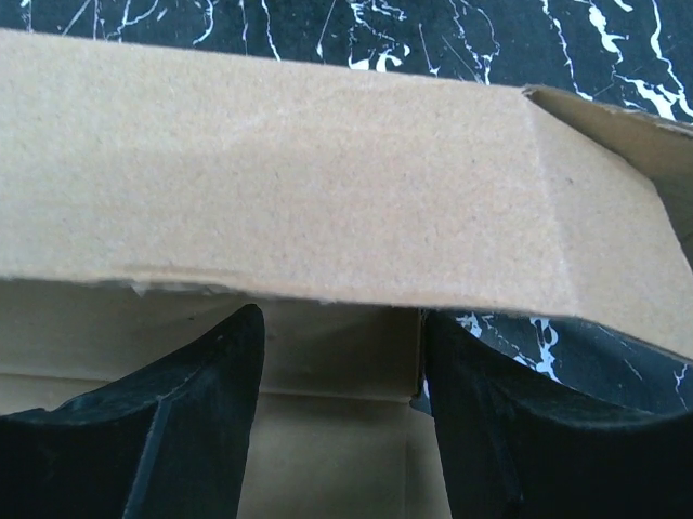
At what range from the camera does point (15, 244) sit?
0.218ft

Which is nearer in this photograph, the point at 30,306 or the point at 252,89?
the point at 252,89

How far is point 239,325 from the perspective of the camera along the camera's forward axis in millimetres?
128

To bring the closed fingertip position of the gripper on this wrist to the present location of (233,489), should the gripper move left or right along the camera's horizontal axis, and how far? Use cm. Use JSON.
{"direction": "left", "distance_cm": 2.6}

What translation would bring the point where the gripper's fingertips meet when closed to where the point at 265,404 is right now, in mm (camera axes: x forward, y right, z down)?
(7, -25, 30)

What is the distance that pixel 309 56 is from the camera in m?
0.205

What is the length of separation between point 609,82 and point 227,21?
0.178 meters

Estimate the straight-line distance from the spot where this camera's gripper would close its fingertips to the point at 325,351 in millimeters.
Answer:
17

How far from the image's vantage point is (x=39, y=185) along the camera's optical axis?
7.2 cm

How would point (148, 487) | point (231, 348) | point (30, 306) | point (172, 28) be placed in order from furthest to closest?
1. point (172, 28)
2. point (30, 306)
3. point (231, 348)
4. point (148, 487)

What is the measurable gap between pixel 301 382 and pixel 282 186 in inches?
3.91

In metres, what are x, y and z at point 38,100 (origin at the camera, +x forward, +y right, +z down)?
(0.080, -0.053, -0.028)

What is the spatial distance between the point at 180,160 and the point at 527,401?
0.069m

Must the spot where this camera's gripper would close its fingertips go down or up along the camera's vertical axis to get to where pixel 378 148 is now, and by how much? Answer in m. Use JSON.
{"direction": "up", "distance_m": 0.038}

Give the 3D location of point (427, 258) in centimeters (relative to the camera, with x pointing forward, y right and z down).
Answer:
(7.0, 1.2, 0.0)

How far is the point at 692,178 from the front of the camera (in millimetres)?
100

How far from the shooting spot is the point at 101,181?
0.240ft

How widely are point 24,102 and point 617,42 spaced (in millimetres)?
254

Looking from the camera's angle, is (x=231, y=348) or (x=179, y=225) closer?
(x=179, y=225)

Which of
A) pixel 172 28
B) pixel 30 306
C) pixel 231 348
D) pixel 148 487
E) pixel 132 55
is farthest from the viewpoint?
pixel 172 28

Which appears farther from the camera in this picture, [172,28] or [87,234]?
[172,28]

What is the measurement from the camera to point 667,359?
176mm

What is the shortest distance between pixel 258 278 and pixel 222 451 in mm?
57

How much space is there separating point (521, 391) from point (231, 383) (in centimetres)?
6.5

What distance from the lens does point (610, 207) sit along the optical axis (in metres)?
0.084

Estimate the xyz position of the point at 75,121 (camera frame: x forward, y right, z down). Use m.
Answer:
(0.079, -0.046, -0.023)

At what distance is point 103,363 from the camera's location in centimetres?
15.1
